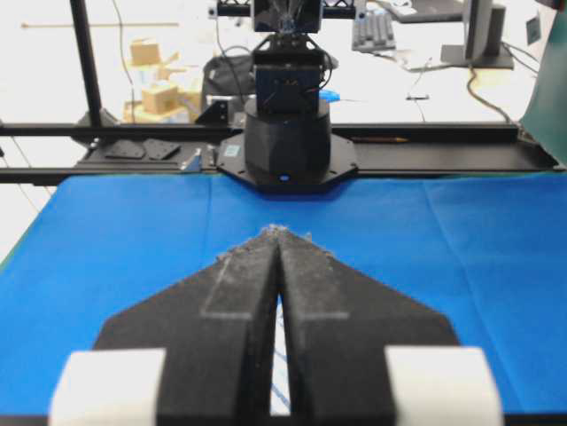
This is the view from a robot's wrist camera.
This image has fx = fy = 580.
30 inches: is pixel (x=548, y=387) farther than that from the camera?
No
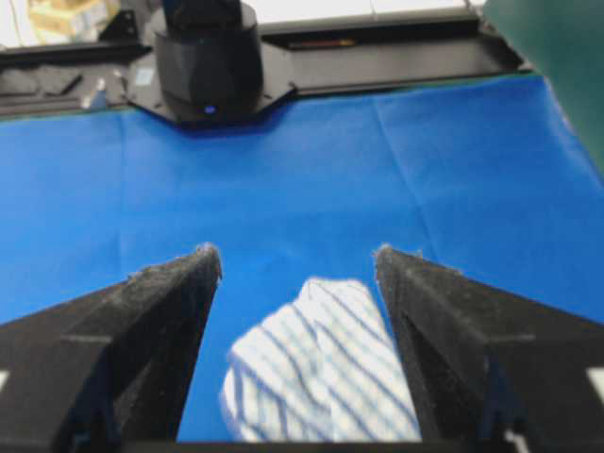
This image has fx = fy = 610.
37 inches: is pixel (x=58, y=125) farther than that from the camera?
No
